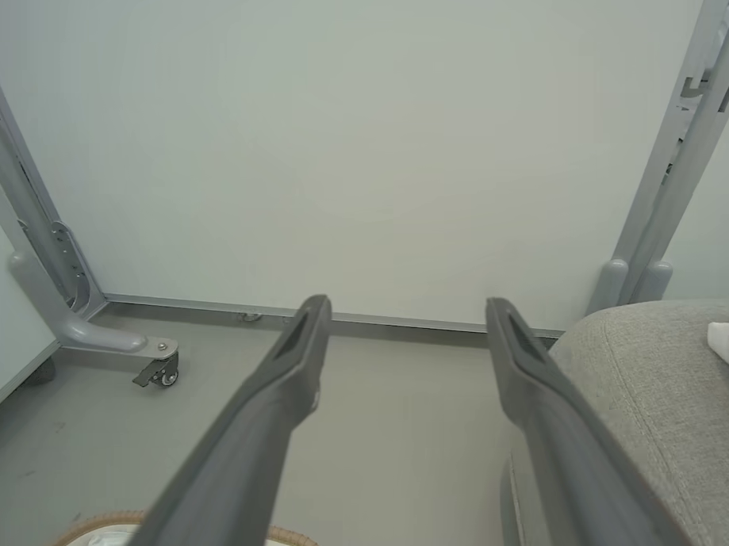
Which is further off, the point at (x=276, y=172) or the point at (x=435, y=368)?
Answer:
The point at (x=435, y=368)
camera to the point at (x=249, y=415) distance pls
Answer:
7.4 cm
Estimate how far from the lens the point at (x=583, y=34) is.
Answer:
43.8 cm
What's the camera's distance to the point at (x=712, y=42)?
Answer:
41.7 cm
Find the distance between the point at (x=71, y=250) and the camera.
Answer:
75.2 cm
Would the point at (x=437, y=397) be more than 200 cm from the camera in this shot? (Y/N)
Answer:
N
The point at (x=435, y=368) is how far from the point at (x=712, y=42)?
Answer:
61.5 cm
